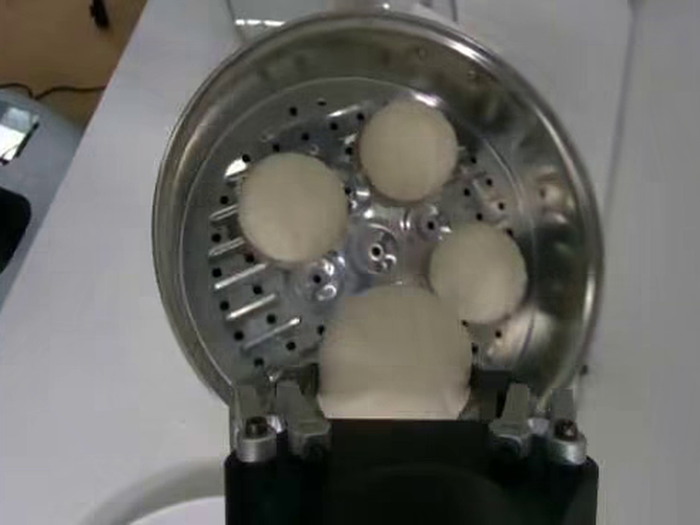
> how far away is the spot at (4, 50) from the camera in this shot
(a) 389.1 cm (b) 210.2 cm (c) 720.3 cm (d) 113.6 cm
(d)
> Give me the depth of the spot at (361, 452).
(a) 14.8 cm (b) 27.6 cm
(a)
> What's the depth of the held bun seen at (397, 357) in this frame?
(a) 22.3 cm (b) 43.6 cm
(a)
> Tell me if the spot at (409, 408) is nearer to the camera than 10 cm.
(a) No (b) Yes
(a)
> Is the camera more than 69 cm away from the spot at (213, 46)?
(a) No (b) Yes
(a)
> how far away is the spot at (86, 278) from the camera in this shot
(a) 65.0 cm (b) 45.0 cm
(b)
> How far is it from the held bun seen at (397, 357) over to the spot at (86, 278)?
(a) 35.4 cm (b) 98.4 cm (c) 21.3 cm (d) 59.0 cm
(a)
